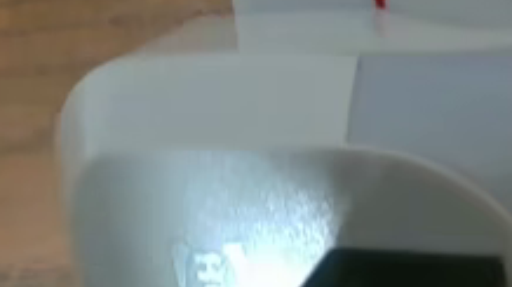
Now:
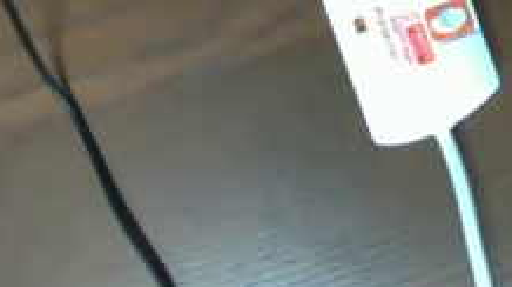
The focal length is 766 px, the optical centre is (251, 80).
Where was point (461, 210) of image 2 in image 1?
out of view
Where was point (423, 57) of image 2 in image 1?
out of view
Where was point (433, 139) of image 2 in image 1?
out of view
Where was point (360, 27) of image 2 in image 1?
out of view
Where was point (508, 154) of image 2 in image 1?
out of view
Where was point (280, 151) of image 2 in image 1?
out of view
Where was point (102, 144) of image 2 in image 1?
out of view
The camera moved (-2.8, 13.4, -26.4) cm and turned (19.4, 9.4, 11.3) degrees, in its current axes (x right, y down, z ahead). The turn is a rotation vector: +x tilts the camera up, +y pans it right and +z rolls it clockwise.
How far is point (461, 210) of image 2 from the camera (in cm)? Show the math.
Same point in image 1: out of view, so can't triangulate
Depth by eye: about 37.7 cm
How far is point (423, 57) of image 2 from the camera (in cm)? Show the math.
Same point in image 1: out of view, so can't triangulate
Depth by eye: about 35.7 cm
